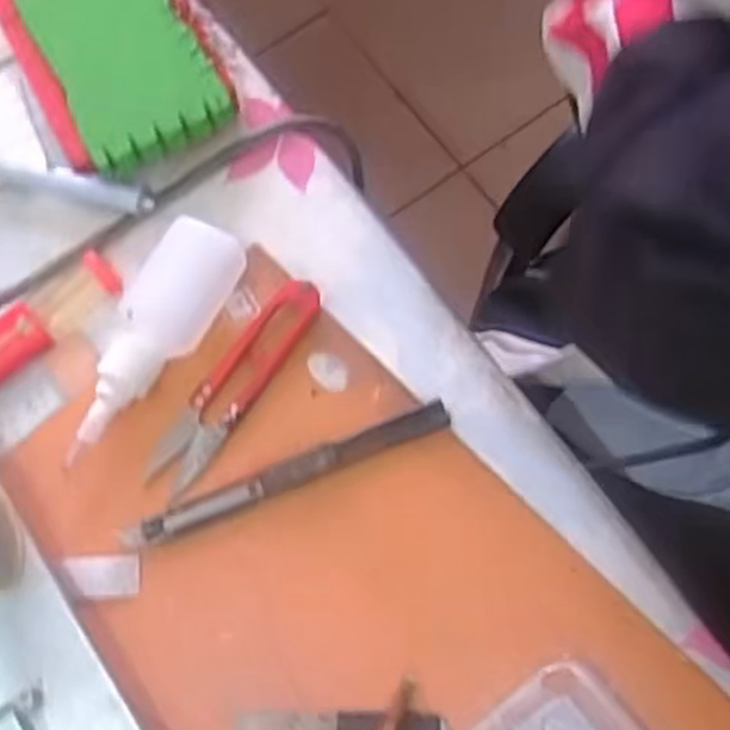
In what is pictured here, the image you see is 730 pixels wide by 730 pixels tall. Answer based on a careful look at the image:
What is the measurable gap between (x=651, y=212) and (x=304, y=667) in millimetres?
215

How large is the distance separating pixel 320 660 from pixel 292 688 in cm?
1.5

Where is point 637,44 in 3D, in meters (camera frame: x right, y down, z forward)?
(0.076, -0.089, 0.260)

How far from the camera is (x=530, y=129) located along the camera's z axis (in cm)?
120.5

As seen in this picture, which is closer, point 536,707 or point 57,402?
point 536,707

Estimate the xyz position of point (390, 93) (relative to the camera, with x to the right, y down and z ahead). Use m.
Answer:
(0.036, -0.368, 1.282)

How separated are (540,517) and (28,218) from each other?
0.853ft

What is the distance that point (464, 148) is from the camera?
48.26 inches

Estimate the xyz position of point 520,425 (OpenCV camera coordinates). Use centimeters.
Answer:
(6.3, 2.5, 37.0)

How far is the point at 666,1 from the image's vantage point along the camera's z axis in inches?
10.21

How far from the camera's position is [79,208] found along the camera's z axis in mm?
415

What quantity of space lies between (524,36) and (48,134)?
0.954 metres

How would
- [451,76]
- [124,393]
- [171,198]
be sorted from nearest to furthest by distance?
[124,393] → [171,198] → [451,76]

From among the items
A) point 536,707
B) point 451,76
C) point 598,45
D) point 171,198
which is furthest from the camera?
point 451,76

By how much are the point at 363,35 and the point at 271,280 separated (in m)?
1.013

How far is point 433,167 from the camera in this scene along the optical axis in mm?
1243

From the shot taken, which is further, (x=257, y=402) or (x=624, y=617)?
(x=257, y=402)

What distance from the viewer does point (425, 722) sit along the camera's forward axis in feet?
1.086

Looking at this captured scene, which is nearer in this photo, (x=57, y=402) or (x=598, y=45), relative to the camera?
(x=598, y=45)

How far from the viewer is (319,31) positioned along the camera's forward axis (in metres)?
1.334

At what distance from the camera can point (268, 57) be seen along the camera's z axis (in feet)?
4.347

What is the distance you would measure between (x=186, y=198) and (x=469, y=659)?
0.233m

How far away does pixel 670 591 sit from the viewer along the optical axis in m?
0.345
